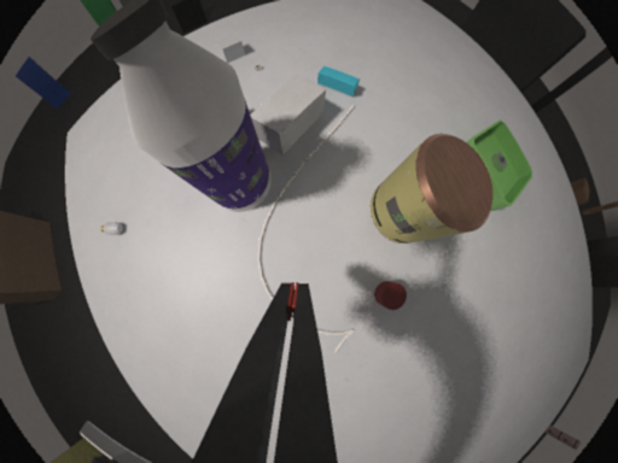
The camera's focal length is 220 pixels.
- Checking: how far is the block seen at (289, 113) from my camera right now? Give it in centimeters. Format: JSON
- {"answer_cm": 19.1}
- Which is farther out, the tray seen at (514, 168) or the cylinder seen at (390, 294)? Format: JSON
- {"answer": "tray"}
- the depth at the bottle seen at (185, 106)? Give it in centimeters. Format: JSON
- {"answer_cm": 7.2}
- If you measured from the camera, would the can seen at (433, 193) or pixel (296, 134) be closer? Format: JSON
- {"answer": "can seen at (433, 193)"}
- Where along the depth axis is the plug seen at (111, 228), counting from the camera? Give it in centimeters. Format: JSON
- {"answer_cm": 19.8}
